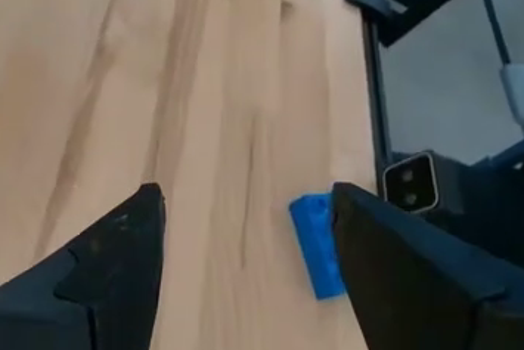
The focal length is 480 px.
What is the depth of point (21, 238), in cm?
23.9
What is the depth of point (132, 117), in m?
0.300
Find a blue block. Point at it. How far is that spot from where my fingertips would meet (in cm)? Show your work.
Where the fingertips would meet: pixel (245, 210), depth ≈ 11.0 cm
Blue block: pixel (319, 244), depth ≈ 29.6 cm
Ahead = object depth − fingertip depth = 29.6 − 11.0 = 18.6 cm
Right of the fingertips ≈ 6.3 cm
Down from the fingertips ≈ 5.4 cm
Total distance = √(ahead² + right² + down²) = √(18.6² + 6.3² + 5.4²) = 20.4 cm
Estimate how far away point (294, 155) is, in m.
0.345
